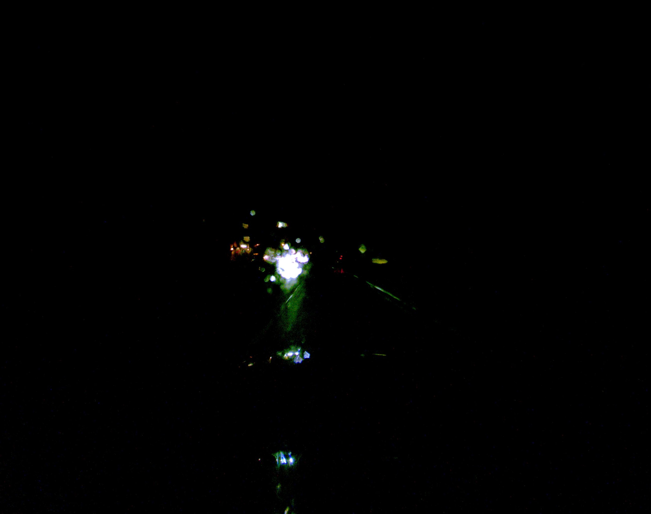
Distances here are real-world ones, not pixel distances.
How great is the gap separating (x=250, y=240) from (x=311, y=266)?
20012mm

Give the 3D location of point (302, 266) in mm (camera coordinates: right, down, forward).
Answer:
(-8868, 3505, 77043)

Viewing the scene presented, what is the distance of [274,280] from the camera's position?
16.8m

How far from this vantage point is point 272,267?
32616 millimetres

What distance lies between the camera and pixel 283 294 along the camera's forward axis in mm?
10252

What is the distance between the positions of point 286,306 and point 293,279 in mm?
9749

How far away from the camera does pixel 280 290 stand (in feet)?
37.4

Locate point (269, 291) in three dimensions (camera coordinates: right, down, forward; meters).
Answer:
(-2.78, 1.62, 11.15)

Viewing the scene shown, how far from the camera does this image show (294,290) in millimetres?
11385

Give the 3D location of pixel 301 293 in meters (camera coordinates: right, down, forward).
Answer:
(-1.26, 1.61, 10.57)

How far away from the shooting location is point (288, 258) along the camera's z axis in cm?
6046

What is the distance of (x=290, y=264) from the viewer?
198ft

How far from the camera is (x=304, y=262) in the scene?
77178 millimetres

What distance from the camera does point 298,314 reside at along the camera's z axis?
6.96 metres
